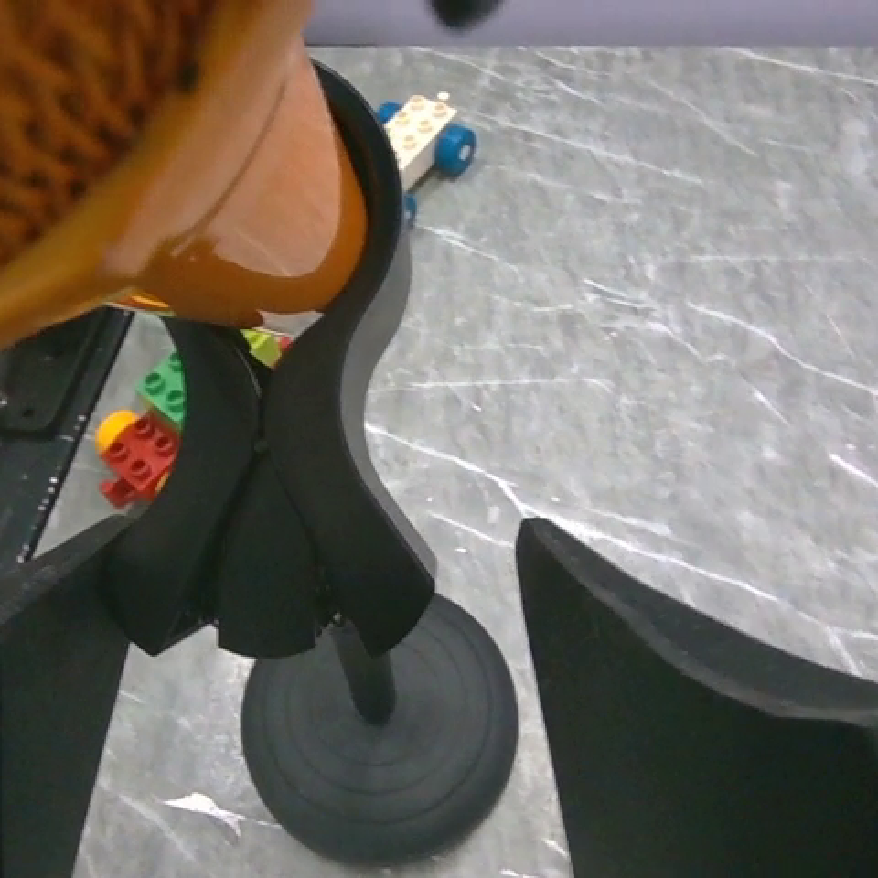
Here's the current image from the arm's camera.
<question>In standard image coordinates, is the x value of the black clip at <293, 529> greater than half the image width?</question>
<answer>no</answer>
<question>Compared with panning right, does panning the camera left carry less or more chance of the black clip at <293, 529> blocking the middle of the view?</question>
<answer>more</answer>
